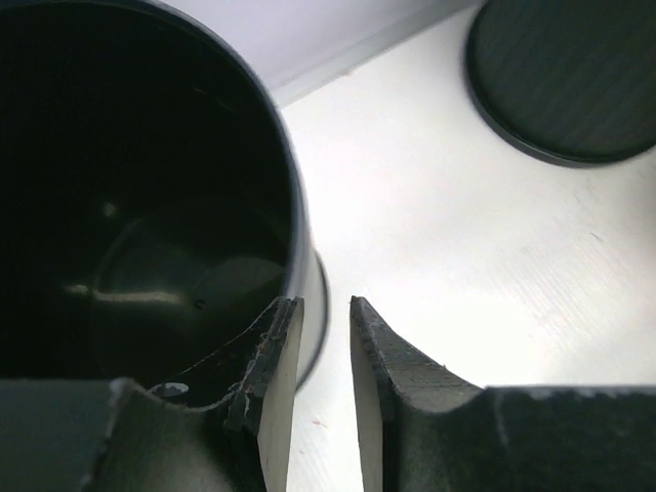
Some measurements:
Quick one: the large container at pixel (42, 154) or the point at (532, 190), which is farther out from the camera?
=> the point at (532, 190)
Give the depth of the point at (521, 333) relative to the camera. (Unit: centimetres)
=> approximately 40.0 cm
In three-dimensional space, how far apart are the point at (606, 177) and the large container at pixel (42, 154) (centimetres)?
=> approximately 48.3 cm
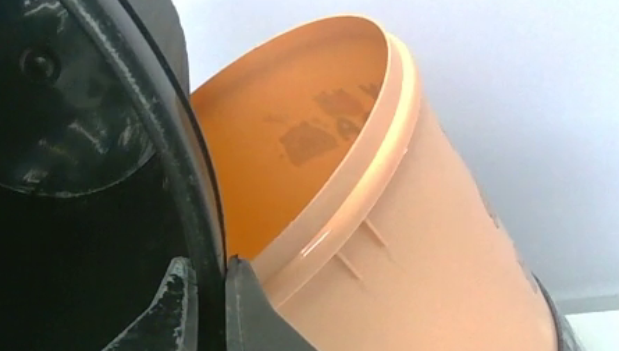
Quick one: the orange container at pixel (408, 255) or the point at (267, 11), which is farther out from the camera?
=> the point at (267, 11)
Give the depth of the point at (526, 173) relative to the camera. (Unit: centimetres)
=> approximately 60.2 cm
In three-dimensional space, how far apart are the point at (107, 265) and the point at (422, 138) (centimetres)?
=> approximately 16.1 cm
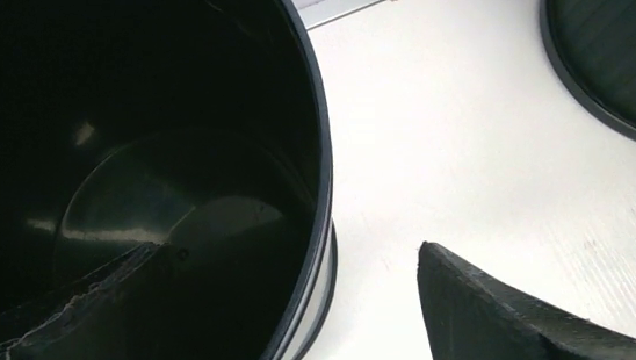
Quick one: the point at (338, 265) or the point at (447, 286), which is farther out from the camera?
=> the point at (338, 265)
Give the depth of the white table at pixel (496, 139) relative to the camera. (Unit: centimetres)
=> approximately 41.0 cm
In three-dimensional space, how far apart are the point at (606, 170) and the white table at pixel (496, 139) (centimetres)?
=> approximately 8.7 cm
